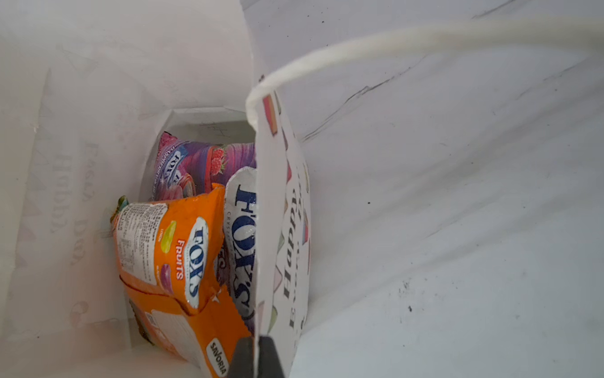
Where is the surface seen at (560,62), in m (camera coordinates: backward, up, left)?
(-0.341, 0.117, -0.249)

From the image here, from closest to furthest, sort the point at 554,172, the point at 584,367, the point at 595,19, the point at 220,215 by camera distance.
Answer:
1. the point at 220,215
2. the point at 584,367
3. the point at 554,172
4. the point at 595,19

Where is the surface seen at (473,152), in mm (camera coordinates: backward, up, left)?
(-332, 35, -166)

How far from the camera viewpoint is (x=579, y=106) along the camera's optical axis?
32.6cm

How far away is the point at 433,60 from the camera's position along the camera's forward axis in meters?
0.37

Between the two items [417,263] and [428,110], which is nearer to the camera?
[417,263]

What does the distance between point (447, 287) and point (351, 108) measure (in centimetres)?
20.1

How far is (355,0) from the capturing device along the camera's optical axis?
1.357 ft

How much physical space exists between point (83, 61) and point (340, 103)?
279 mm

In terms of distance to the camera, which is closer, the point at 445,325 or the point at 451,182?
the point at 445,325

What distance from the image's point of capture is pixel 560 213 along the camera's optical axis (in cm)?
30.5

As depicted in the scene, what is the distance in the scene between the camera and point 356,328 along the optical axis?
12.08 inches

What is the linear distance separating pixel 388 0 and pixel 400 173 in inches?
8.64

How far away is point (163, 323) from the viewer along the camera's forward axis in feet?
0.58

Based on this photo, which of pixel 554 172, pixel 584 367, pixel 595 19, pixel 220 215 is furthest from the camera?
pixel 595 19

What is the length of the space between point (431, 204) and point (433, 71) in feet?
0.47

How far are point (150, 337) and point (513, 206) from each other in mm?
331

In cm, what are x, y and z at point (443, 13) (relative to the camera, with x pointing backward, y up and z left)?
(-38.1, 19.3, -16.1)

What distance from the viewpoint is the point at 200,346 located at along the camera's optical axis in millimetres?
158

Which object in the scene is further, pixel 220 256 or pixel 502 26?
pixel 502 26

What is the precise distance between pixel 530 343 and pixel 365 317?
12.6 cm

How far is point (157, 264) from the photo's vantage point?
0.529ft

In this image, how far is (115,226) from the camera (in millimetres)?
190
